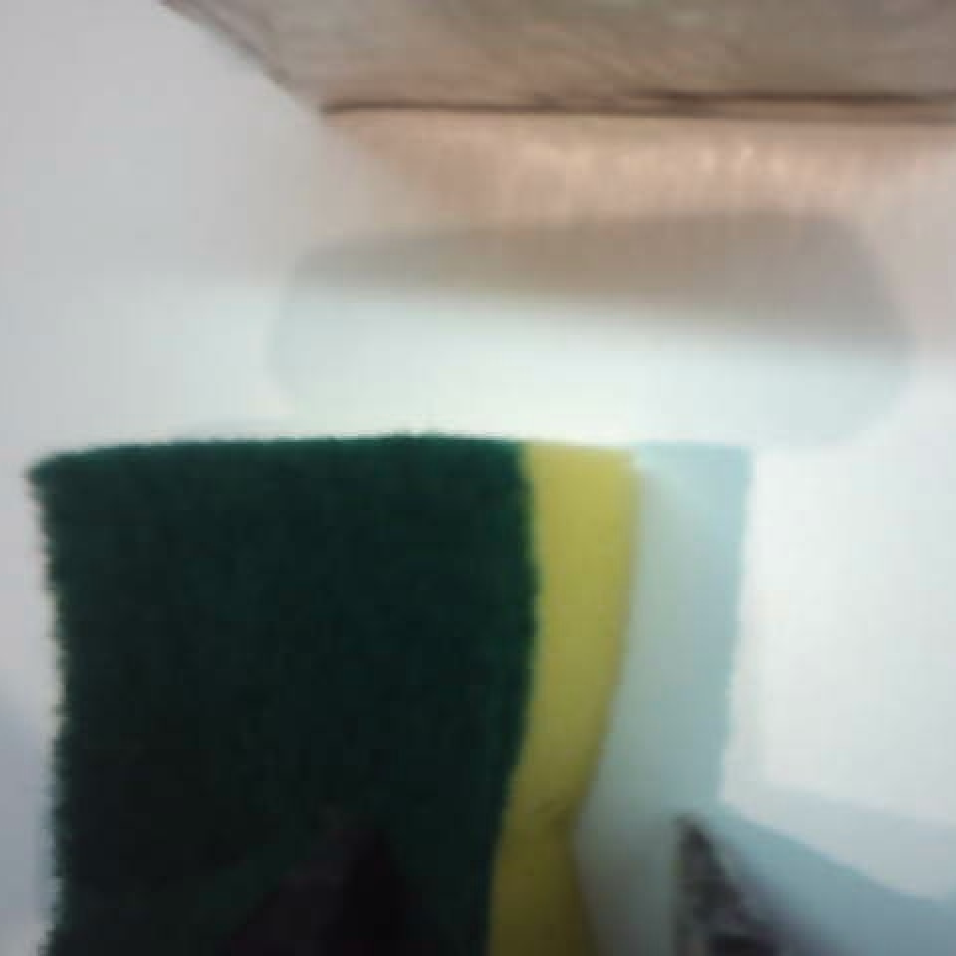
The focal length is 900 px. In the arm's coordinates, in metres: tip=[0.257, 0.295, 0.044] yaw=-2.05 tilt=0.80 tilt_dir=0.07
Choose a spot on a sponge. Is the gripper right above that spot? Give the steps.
Sponge: at (301, 680)
Going straight down, the gripper lands at: (524, 827)
Offset right in the image ≈ -0.020 m
Offset up in the image ≈ 0.015 m
Image right, in the arm's axes = (cos(yaw), sin(yaw)) = (cos(-2.05), sin(-2.05)) = (-0.461, -0.887)
Image up, in the arm's axes = (-sin(yaw), cos(yaw)) = (0.887, -0.461)
Move = offset right * image right + offset up * image up = -0.020 * (-0.461, -0.887) + 0.015 * (0.887, -0.461) = (0.023, 0.011) m
Target = tip + move = (0.257, 0.295) + (0.023, 0.011) = (0.280, 0.306) m
Distance to move = sqrt(0.023^2 + 0.011^2) = 0.025 m
Lined up (within 0.02 m)? 0.025 >= 0.02, so no
